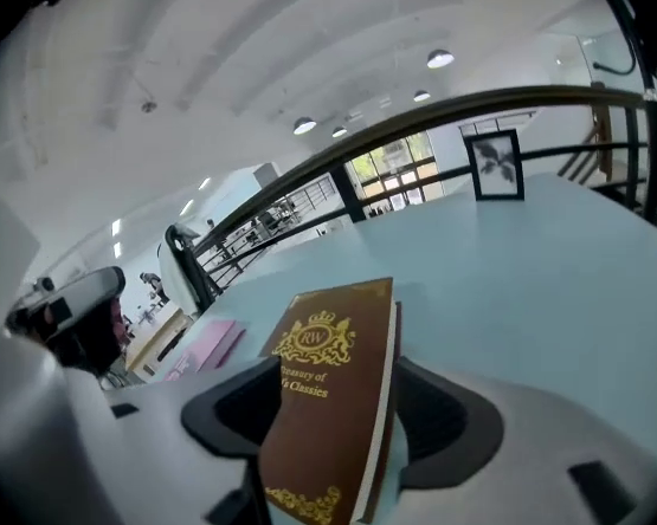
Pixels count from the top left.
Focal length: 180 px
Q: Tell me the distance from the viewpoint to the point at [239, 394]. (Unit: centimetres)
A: 5.2
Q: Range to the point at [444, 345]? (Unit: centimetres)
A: 14.9
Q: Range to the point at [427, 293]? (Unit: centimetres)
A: 21.7
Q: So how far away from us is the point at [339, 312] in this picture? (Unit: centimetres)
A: 19.9
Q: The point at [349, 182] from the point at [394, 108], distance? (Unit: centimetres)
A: 634.9
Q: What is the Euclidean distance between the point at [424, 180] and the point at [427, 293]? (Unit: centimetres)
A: 53.6
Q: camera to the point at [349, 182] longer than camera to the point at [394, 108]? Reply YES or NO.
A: NO.
